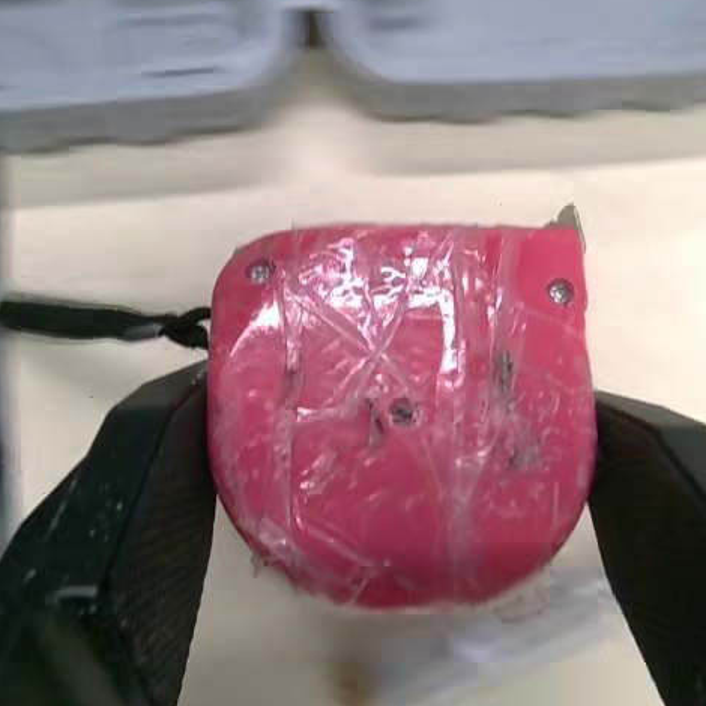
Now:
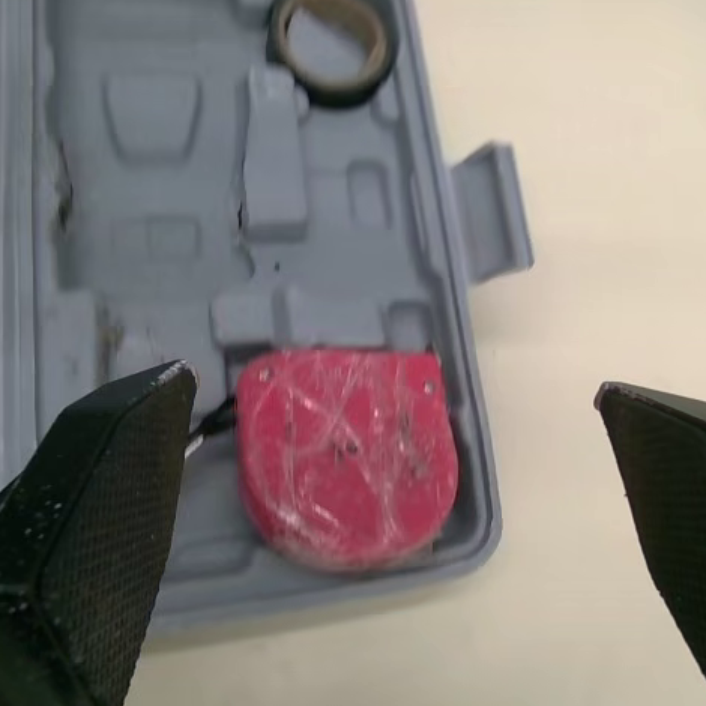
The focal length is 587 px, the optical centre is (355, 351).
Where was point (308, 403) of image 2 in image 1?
moved
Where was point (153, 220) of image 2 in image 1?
out of view
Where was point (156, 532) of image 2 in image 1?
on the gripper
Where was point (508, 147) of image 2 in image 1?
out of view
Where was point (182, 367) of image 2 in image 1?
on the gripper
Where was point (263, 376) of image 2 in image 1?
moved
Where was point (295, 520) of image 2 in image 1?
moved
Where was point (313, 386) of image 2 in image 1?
moved
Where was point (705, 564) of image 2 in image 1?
on the gripper
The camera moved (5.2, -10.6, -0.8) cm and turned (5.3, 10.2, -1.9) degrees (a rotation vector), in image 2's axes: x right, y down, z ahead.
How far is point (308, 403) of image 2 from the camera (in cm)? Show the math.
Match in image 1: it moved, so can't triangulate
Depth by eye ~ 15.5 cm
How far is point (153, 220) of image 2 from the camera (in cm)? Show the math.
Match in image 1: out of view, so can't triangulate
Depth by eye ~ 16.7 cm
